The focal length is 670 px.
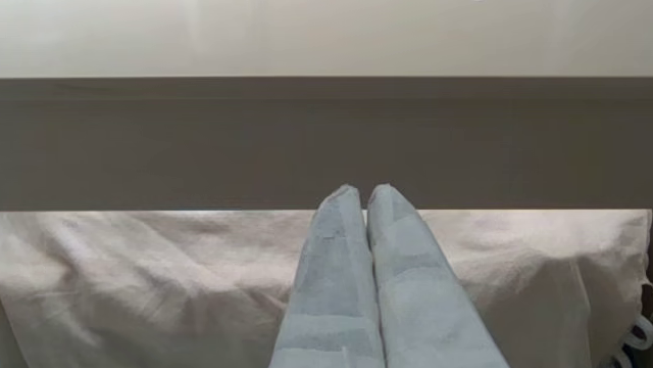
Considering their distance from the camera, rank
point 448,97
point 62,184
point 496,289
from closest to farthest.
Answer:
point 448,97
point 62,184
point 496,289

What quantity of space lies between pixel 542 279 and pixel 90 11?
18.80 inches

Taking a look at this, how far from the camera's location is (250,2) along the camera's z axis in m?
0.458

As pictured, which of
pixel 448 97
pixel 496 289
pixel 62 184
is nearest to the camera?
pixel 448 97

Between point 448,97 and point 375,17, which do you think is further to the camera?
point 375,17

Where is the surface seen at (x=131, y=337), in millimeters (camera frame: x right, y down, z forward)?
(-209, 165, 697)

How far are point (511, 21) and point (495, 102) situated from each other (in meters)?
0.075

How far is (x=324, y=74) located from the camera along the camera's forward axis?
38.1 cm

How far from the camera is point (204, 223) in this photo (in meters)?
0.724

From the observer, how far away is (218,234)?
0.721 m

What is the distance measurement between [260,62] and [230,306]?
363 mm

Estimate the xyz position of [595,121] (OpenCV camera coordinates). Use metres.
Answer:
(0.159, -0.036, 0.400)

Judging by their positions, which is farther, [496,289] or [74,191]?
[496,289]

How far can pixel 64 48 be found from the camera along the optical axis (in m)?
0.405

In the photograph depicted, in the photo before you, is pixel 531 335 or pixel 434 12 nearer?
pixel 434 12

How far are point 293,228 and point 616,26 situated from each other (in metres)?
0.387

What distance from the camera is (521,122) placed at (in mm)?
400

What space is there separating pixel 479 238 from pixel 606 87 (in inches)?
12.99

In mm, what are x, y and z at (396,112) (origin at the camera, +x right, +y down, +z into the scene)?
(41, -41, 394)

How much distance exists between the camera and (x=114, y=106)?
0.387 m

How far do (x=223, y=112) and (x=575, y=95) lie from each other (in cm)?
20.2

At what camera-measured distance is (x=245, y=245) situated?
716mm

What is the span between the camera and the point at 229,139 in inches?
15.93
